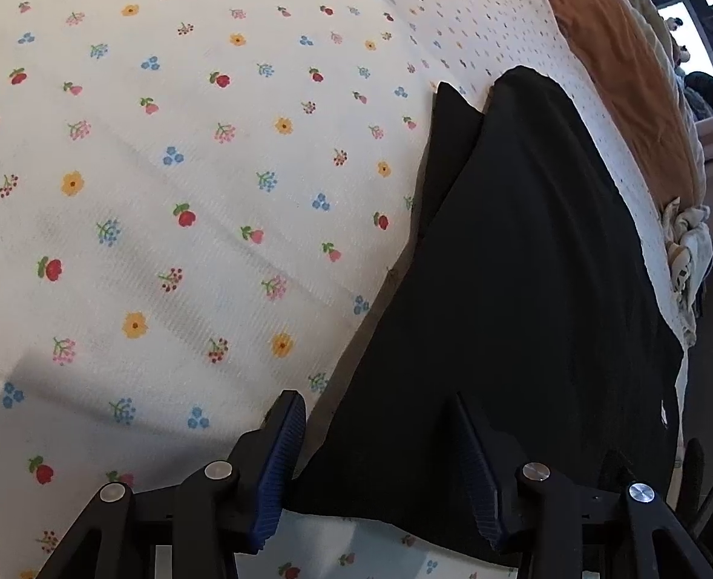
What is the distance between the spot at (480, 575) and the spot at (561, 550), measured point to point, in m? Round it. Tell me briefly. It comes to 0.14m.
Who is nearer to the camera, the spot at (480, 575) or the spot at (561, 550)? Tell me briefly. The spot at (561, 550) is closer.
How far away from the viewer does the spot at (347, 97) sit, in m? Round it. Tell me briefly. I'd estimate 0.15m.
I'm trying to figure out if the spot at (458, 85) or the spot at (488, 161) is closer to the camera. Which? Tell me briefly. The spot at (488, 161).
Let me know the depth of the spot at (283, 294). (Unit: m) Round it. Tell me briefly. 0.12m.
